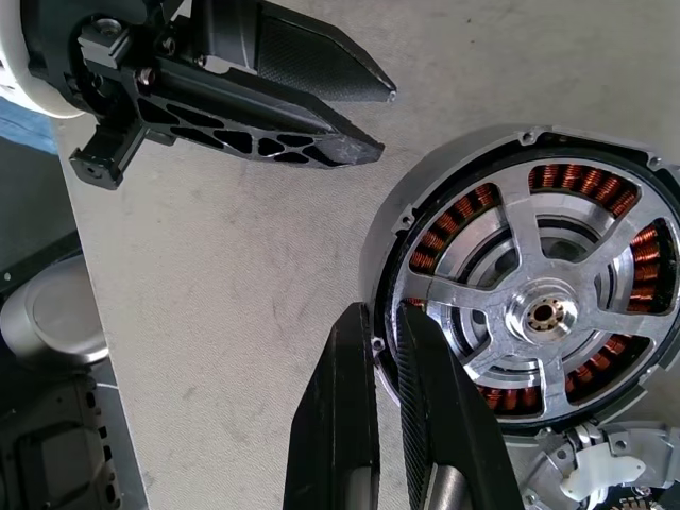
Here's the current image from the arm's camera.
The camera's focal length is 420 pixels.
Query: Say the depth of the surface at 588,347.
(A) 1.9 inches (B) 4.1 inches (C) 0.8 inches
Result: B
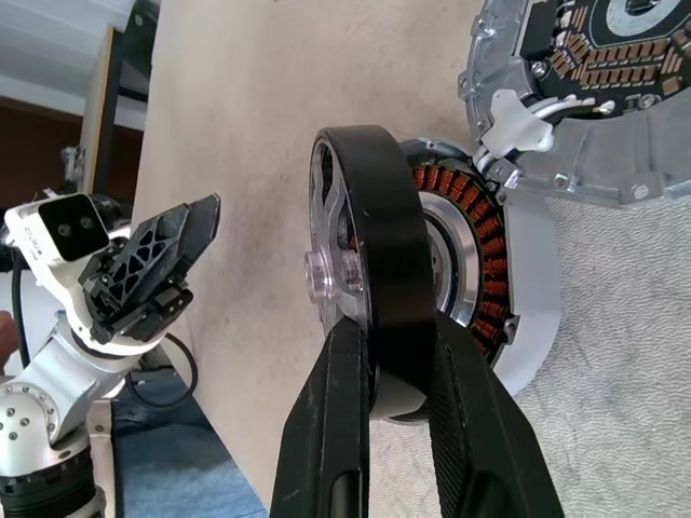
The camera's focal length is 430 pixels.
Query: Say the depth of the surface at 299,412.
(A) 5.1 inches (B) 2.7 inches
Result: B
